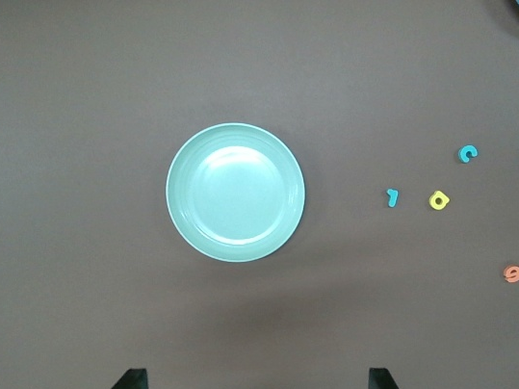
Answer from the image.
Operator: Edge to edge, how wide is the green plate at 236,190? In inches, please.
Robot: 7.8
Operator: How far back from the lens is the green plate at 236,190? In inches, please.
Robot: 21.6
